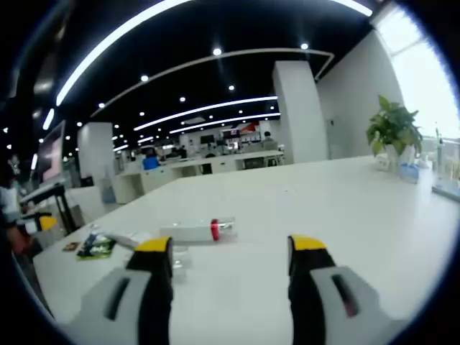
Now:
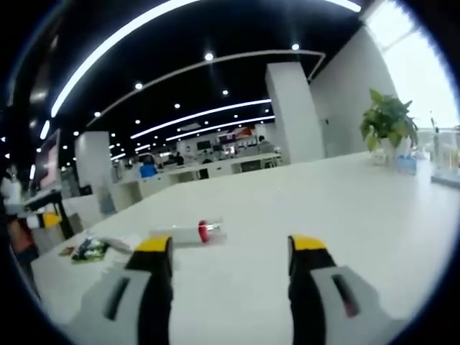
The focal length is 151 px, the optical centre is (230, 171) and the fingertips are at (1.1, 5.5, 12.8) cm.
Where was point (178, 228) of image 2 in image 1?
[184, 226]
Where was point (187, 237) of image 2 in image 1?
[193, 236]
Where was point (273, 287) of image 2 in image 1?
[275, 287]
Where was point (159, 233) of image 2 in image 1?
[167, 232]
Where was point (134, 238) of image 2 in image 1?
[143, 235]
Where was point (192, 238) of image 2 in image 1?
[198, 237]
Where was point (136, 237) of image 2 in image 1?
[145, 234]
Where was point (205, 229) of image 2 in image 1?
[215, 228]
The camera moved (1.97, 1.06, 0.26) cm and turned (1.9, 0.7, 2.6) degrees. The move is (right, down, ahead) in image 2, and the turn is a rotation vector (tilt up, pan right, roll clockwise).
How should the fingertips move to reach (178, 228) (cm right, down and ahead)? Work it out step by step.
Match in image 1: (184, 226)
Lens distortion: too large to triangulate
Depth by eye ≈ 26.9 cm
Right of the camera ≈ -10.1 cm
Down from the camera ≈ 11.1 cm
Offset = (right, down, depth) - fingertips = (-10.1, 11.1, 26.9) - (1.1, 5.5, 12.8) = (-11.2, 5.6, 14.1) cm
Between the fingers? no
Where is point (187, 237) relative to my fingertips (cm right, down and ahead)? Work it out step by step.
Match in image 1: (193, 236)
Lens distortion: small
Without the rotation = (193, 236) rotated by (-1.9, -0.7, -2.6) degrees = (194, 244)
Disparity in x = 194 - 187 = 7 px, too small to triangulate
Depth by eye ≈ 26.3 cm
Right of the camera ≈ -8.2 cm
Down from the camera ≈ 12.7 cm
Offset = (right, down, depth) - fingertips = (-8.2, 12.7, 26.3) - (1.1, 5.5, 12.8) = (-9.3, 7.2, 13.5) cm
Between the fingers? no
